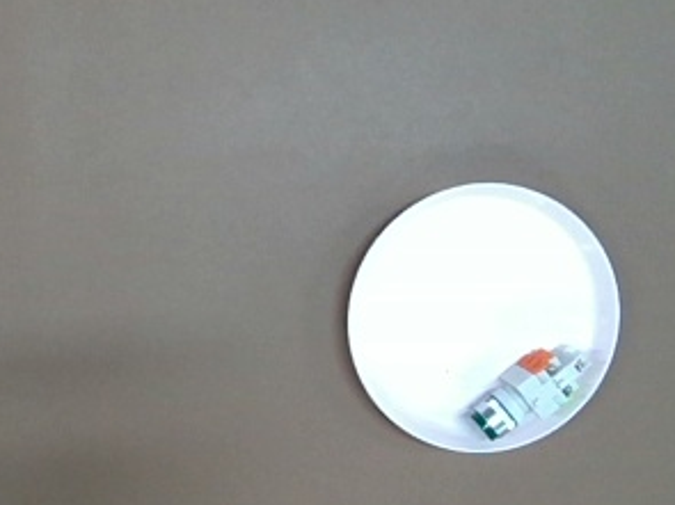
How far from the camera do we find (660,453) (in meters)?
0.664

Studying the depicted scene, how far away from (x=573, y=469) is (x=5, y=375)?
16.05 inches

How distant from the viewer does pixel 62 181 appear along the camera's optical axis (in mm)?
590

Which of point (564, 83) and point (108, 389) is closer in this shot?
point (108, 389)

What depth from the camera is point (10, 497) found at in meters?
0.593

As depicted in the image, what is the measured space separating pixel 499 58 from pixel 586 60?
5.9cm

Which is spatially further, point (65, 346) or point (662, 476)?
point (662, 476)

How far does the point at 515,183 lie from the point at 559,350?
0.119 meters

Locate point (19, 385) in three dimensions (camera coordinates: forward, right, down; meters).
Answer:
(0.591, -0.222, 0.093)

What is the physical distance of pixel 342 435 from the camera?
2.060ft

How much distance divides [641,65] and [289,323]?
11.61 inches

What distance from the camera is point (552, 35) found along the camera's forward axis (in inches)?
25.09

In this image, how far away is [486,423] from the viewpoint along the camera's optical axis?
0.617 m

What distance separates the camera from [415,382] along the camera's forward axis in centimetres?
63.0

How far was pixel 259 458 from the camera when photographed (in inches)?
24.40

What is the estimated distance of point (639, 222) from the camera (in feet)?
2.141

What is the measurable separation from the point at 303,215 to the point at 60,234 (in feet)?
0.549

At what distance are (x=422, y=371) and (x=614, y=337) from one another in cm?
13.1

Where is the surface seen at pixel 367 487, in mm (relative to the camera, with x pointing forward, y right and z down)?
(633, 20, 168)

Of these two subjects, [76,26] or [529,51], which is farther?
[529,51]

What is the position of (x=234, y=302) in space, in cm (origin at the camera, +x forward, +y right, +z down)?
(61.2, -7.2, 3.5)
